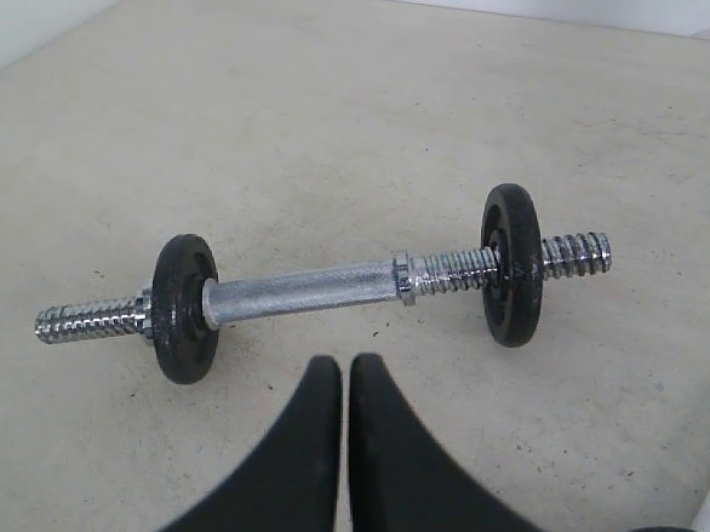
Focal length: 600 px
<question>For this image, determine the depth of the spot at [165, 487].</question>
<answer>35.2 centimeters</answer>
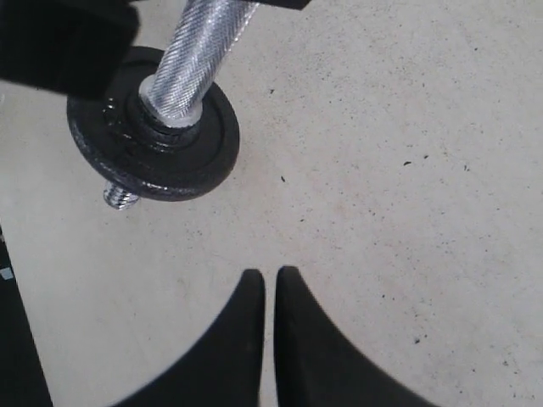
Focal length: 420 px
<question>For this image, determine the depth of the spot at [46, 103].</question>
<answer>35.8 centimeters</answer>
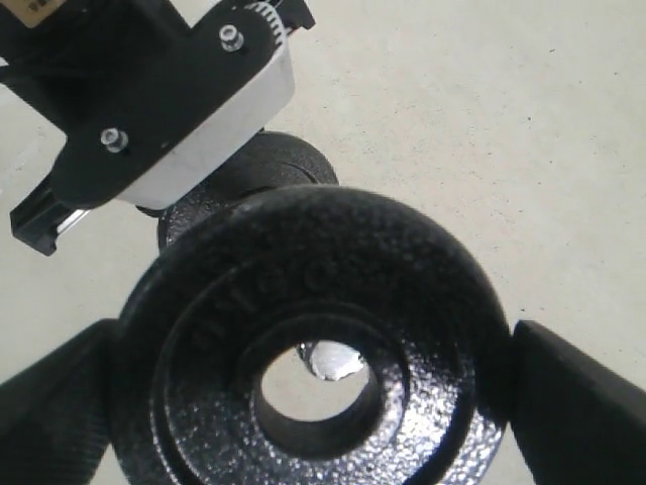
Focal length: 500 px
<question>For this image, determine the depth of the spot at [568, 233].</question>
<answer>35.0 centimeters</answer>
